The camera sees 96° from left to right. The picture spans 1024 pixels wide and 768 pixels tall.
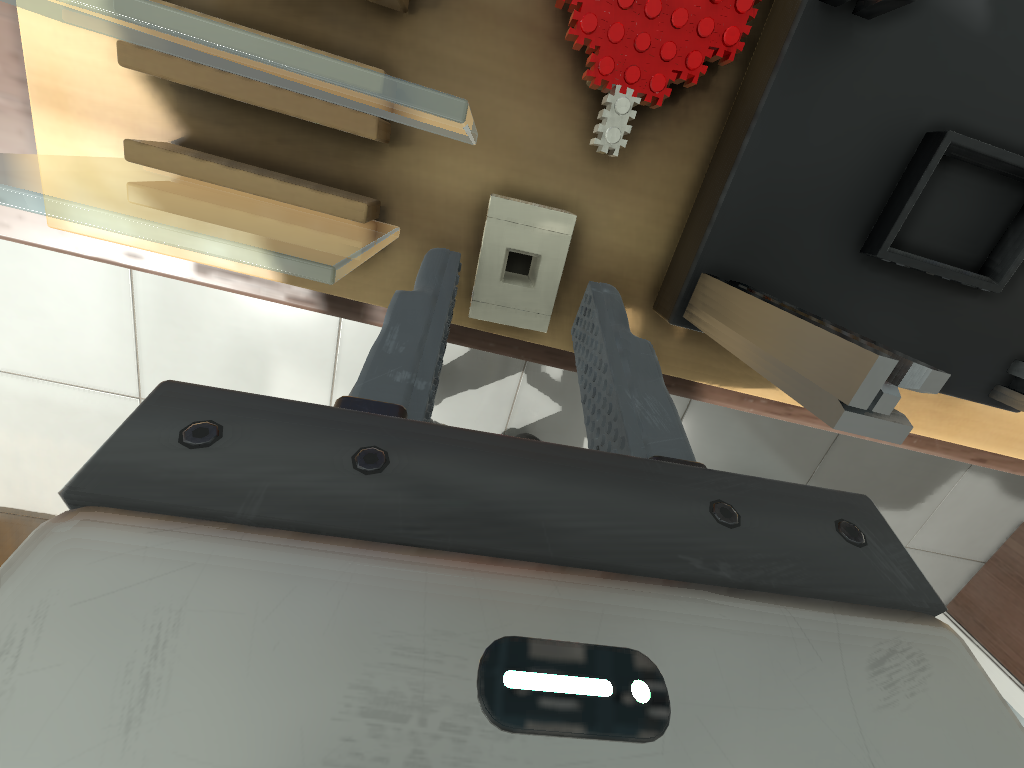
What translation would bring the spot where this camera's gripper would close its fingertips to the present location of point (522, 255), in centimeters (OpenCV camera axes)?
(0.1, -1.7, 1.5)

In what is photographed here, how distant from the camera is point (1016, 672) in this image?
122.3 cm

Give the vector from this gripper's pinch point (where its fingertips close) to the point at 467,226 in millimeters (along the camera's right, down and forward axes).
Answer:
(-18, -27, 15)

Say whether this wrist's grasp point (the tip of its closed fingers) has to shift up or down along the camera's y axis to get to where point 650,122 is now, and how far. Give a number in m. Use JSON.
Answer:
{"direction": "up", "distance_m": 0.058}

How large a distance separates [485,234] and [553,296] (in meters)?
0.031

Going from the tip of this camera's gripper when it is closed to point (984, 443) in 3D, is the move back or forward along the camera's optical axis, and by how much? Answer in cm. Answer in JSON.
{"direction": "forward", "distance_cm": 6.6}

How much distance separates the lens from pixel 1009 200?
0.150 metres

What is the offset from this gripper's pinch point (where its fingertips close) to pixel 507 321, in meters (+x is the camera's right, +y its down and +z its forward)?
(-0.004, 0.008, 0.010)

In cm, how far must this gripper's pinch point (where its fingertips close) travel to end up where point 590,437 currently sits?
5.7

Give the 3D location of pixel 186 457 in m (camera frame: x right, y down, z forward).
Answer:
(-0.038, 0.009, 0.054)

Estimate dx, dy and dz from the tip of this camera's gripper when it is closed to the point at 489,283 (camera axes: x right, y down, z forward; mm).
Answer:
(-10, -4, 4)

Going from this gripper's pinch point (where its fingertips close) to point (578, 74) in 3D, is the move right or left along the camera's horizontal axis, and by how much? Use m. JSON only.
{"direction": "right", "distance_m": 0.019}

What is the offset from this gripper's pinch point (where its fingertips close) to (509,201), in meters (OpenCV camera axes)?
(-0.003, -0.027, -0.006)

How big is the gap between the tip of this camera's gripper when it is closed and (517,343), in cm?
4.5

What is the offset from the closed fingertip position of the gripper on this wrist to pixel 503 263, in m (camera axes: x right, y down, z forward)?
(-0.005, -0.010, 0.002)

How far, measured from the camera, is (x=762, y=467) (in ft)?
3.833

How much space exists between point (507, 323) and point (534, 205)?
1.55 inches

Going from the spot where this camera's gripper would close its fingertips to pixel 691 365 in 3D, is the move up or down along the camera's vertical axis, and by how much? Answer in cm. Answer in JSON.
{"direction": "down", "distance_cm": 2.2}

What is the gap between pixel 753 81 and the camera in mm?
142

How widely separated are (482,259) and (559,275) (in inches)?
1.03
